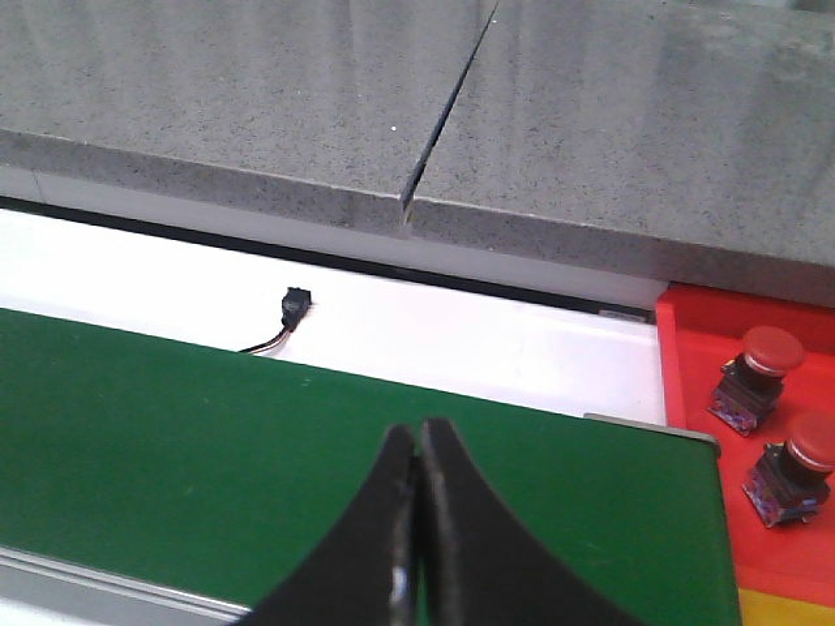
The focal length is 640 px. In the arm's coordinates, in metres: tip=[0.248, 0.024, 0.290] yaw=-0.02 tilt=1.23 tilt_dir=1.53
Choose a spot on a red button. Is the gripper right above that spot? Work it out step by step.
Red button: pixel (775, 352)
Where the gripper would land: below the image
Gap right in the image ≈ 0.239 m
Gap up in the image ≈ 0.233 m
Image right, in the arm's axes = (cos(yaw), sin(yaw)) = (cos(-0.02), sin(-0.02)) = (1.000, -0.020)
Image up, in the arm's axes = (-sin(yaw), cos(yaw)) = (0.020, 1.000)
Move = gap right × image right + gap up × image up = 0.239 × (1.000, -0.020) + 0.233 × (0.020, 1.000) = (0.244, 0.228) m
New position = tip + move = (0.248, 0.024) + (0.244, 0.228) = (0.492, 0.252) m
Length of the move = √(0.244² + 0.228²) = 0.334 m
Lined up (within 0.02 m)? 0.334 ≥ 0.02, so no
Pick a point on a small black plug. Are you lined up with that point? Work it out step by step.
Small black plug: pixel (296, 300)
Where the gripper would land: below the image
Gap right in the image ≈ -0.093 m
Gap up in the image ≈ 0.339 m
Image right, in the arm's axes = (cos(yaw), sin(yaw)) = (cos(-0.02), sin(-0.02)) = (1.000, -0.020)
Image up, in the arm's axes = (-sin(yaw), cos(yaw)) = (0.020, 1.000)
Move = gap right × image right + gap up × image up = -0.093 × (1.000, -0.020) + 0.339 × (0.020, 1.000) = (-0.086, 0.341) m
New position = tip + move = (0.248, 0.024) + (-0.086, 0.341) = (0.162, 0.365) m
Length of the move = √((-0.086)² + 0.341²) = 0.352 m
Lined up (within 0.02 m)? 0.352 ≥ 0.02, so no
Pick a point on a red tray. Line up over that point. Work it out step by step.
Red tray: pixel (787, 561)
Where the gripper would land: below the image
Gap right in the image ≈ 0.232 m
Gap up in the image ≈ 0.130 m
Image right, in the arm's axes = (cos(yaw), sin(yaw)) = (cos(-0.02), sin(-0.02)) = (1.000, -0.020)
Image up, in the arm's axes = (-sin(yaw), cos(yaw)) = (0.020, 1.000)
Move = gap right × image right + gap up × image up = 0.232 × (1.000, -0.020) + 0.130 × (0.020, 1.000) = (0.235, 0.125) m
New position = tip + move = (0.248, 0.024) + (0.235, 0.125) = (0.483, 0.149) m
Length of the move = √(0.235² + 0.125²) = 0.266 m
Lined up already (within 0.02 m)? 0.266 ≥ 0.02, so no
